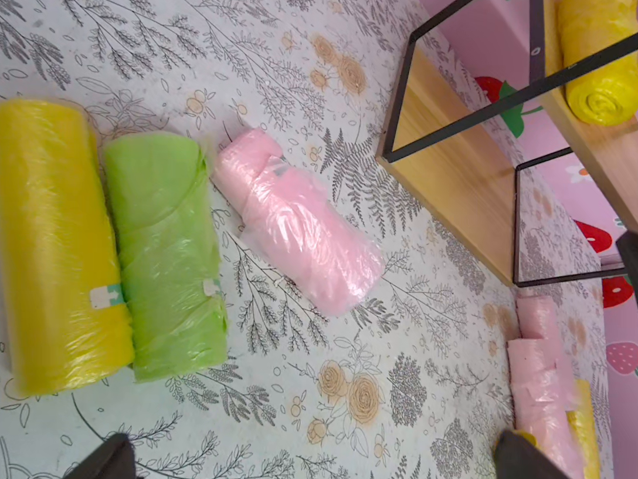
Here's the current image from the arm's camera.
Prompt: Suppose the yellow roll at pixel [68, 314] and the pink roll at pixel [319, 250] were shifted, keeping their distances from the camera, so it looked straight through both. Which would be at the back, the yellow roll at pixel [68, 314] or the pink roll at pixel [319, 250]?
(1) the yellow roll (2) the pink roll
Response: (2) the pink roll

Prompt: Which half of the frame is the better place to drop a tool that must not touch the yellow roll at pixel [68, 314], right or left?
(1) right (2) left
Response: (1) right

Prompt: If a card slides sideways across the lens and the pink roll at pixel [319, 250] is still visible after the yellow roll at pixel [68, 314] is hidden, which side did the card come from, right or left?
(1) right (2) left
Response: (2) left

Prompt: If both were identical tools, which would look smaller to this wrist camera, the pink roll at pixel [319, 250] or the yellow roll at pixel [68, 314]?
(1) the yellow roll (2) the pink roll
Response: (2) the pink roll

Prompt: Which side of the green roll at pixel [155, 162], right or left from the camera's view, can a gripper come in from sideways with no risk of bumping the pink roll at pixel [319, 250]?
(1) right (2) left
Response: (2) left

